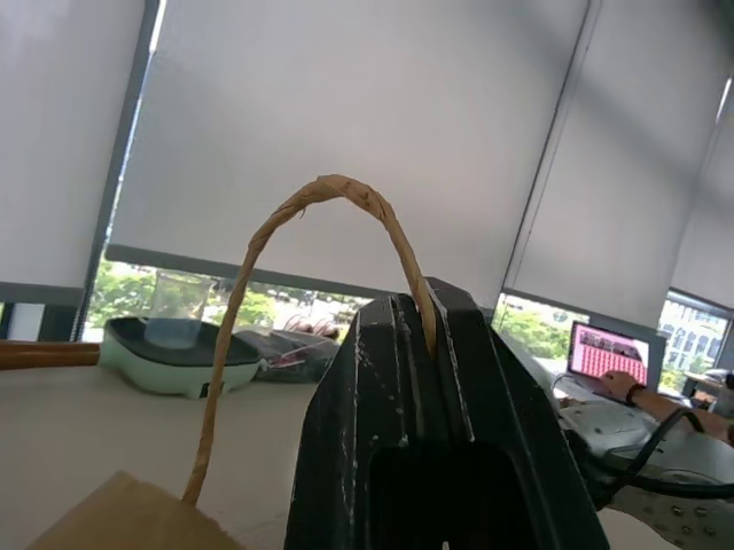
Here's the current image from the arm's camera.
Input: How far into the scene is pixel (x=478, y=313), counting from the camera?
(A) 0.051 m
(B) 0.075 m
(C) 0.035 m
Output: (B)
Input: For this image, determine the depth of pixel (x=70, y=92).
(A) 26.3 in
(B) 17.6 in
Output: (A)
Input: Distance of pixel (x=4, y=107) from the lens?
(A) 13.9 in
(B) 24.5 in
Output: (B)
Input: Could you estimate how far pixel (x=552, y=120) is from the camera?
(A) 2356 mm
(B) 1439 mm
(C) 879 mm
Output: (B)
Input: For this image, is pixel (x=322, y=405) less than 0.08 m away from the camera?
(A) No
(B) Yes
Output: (B)
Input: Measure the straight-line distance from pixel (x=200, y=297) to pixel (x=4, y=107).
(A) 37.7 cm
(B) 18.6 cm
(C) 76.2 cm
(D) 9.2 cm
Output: (A)
